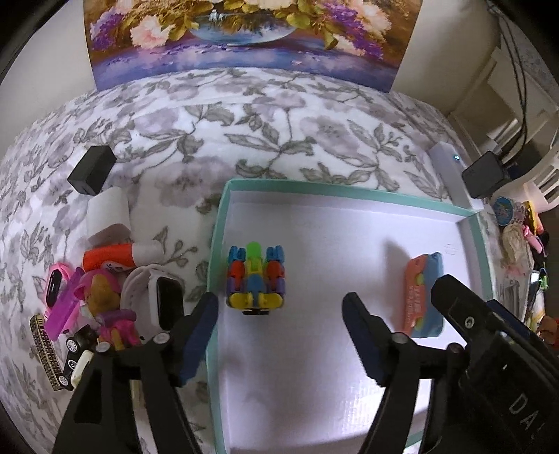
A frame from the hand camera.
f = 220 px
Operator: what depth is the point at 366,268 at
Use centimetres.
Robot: About 17.0 centimetres.
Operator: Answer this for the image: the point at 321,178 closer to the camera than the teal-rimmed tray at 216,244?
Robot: No.
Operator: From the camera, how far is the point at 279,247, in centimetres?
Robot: About 13.7 centimetres.
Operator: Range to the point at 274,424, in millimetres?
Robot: About 118 millimetres.
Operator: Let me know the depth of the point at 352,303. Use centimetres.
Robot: About 9.7 centimetres.
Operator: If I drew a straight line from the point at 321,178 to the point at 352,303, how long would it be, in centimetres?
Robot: About 13.5 centimetres.
